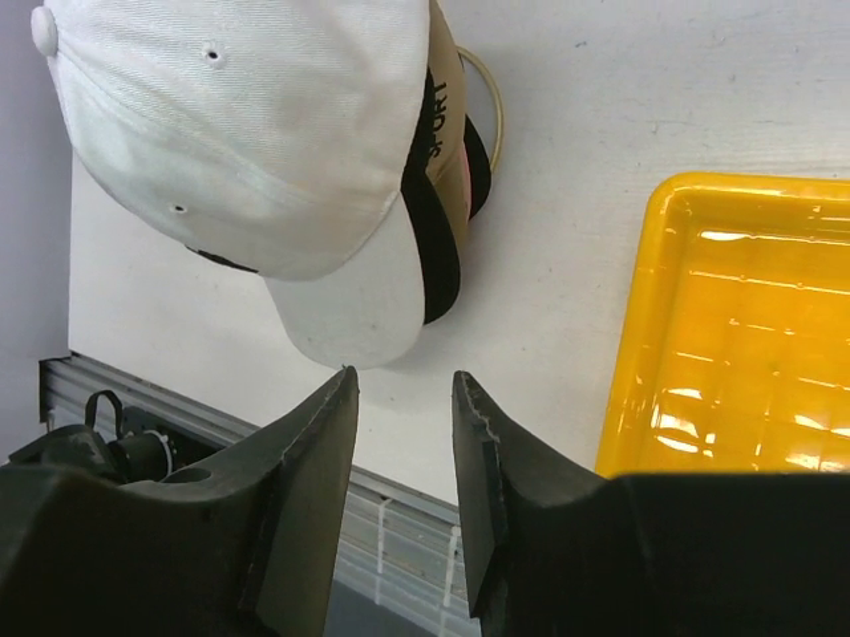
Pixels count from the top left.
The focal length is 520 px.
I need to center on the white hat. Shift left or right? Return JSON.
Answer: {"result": "left"}
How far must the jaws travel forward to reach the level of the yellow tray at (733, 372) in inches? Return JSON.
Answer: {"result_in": 3.6}
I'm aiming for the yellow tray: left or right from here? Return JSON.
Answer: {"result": "right"}
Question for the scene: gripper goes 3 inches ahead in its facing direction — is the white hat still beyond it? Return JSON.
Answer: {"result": true}
